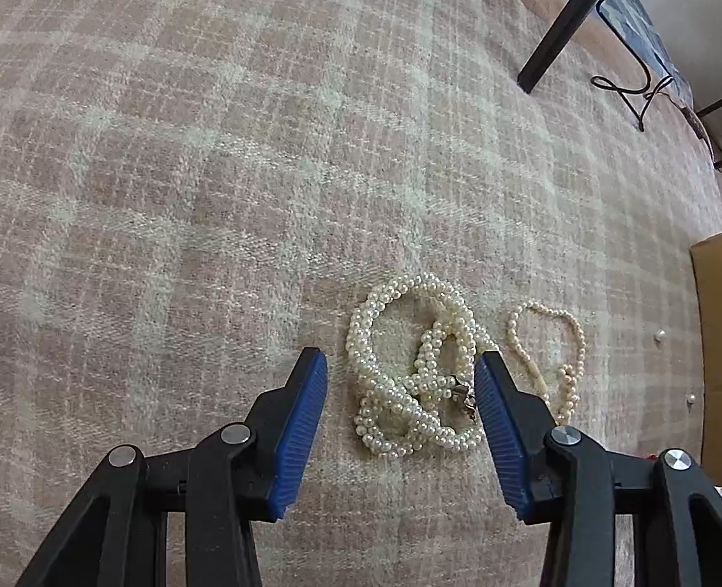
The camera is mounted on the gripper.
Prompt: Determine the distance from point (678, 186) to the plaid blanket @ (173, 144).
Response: It's about 0.462 m.

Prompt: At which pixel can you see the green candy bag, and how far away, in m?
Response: No green candy bag in view, so I can't say.

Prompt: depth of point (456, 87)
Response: Close to 0.205 m.

